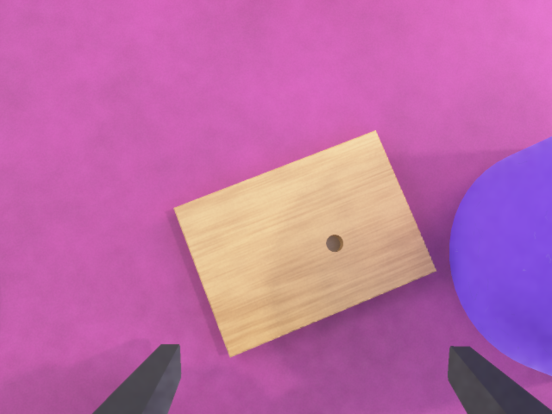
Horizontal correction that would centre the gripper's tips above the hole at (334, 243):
4.5cm
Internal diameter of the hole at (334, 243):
0.7cm
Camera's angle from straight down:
8°
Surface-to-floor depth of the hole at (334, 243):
0.8cm
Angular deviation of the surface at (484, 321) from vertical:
1°
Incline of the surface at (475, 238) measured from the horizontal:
89°
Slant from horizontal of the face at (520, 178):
90°
